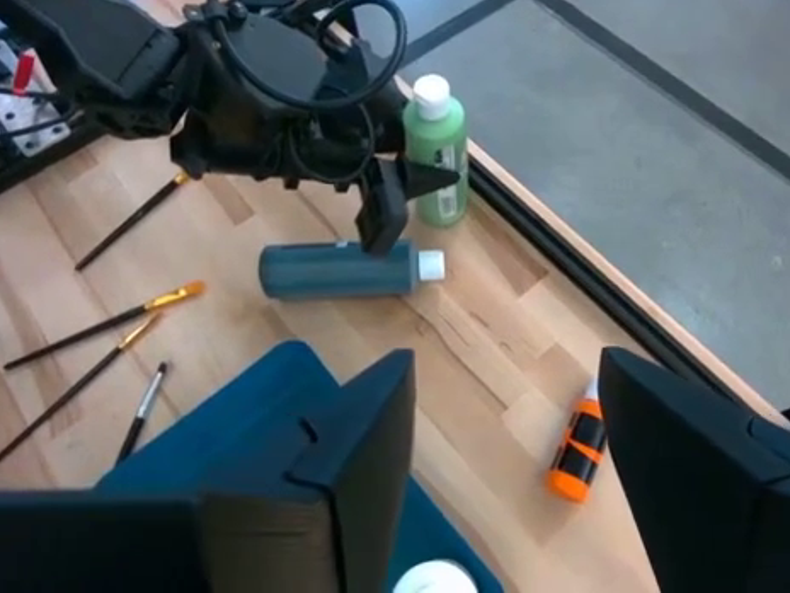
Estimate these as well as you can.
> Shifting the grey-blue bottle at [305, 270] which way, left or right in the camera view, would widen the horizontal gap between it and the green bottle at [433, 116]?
Left.
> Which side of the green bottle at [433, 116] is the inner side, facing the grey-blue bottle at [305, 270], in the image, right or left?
Left.
